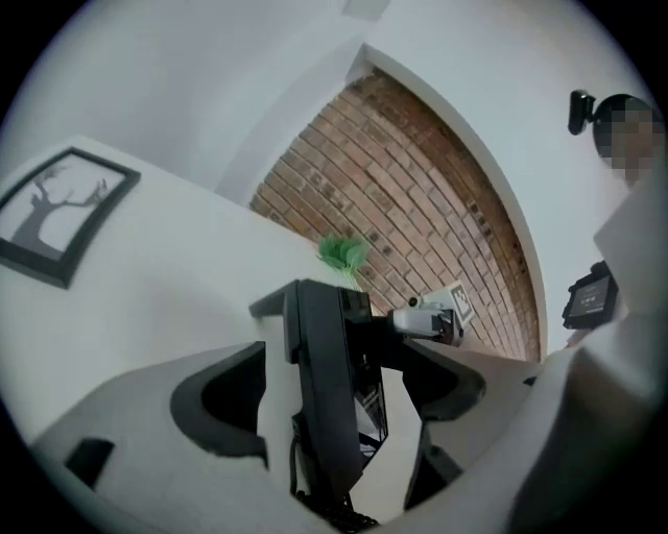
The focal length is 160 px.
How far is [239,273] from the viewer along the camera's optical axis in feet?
0.670

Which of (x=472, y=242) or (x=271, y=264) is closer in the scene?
(x=271, y=264)

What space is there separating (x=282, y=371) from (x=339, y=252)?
33.8 cm

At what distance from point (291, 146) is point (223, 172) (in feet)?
0.951

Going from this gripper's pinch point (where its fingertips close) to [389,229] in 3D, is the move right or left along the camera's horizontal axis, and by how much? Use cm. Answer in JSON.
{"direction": "right", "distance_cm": 21.2}

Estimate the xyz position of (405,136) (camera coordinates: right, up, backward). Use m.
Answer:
(0.275, 0.498, -0.477)

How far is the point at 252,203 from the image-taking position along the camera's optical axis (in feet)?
2.099

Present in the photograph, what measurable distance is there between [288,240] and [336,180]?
347 millimetres

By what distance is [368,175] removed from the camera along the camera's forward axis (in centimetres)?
54.8

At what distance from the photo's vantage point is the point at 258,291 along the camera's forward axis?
0.211m

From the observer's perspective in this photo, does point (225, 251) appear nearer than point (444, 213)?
Yes

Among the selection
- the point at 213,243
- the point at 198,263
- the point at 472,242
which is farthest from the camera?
the point at 472,242

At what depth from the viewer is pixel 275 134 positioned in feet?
1.486

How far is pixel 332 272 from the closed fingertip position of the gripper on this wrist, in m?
0.334

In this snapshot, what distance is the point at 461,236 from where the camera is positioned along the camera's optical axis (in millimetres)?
558

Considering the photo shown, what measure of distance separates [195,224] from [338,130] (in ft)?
1.983

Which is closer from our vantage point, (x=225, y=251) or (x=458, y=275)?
(x=225, y=251)

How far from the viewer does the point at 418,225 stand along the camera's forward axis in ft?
1.891

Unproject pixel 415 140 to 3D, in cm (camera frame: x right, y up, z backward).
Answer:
(31.6, 48.4, -47.5)

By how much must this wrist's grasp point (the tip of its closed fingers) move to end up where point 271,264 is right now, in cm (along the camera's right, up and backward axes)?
(-12.1, 5.4, -16.4)

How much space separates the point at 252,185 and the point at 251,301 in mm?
600

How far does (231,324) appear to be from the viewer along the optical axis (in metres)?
0.150

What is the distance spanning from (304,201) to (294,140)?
0.267 m

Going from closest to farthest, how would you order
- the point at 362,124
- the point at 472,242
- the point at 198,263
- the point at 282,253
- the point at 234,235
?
1. the point at 198,263
2. the point at 234,235
3. the point at 282,253
4. the point at 362,124
5. the point at 472,242

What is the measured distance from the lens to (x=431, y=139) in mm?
462

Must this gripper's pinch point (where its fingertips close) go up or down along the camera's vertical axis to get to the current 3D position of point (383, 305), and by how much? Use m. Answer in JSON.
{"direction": "down", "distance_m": 0.134}

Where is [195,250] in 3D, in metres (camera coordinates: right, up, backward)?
(-0.181, 0.018, -0.166)
